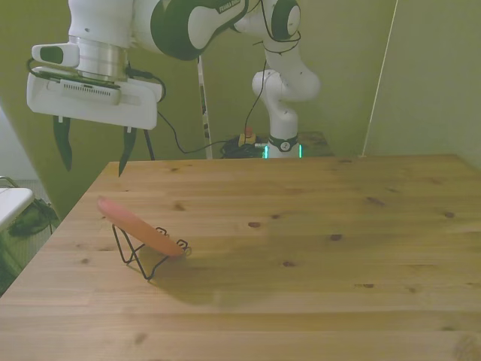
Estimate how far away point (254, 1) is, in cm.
67.7
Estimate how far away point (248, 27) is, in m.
0.794
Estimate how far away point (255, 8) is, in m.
0.739
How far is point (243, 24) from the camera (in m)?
0.794
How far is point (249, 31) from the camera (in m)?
0.810
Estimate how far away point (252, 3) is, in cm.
68.0
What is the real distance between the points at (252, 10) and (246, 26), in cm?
6.4
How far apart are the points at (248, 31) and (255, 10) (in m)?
0.075
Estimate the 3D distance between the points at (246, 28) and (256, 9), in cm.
7.0
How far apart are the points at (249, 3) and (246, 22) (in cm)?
11.3
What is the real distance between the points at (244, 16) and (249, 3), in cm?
10.6
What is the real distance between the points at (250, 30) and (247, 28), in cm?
1.0
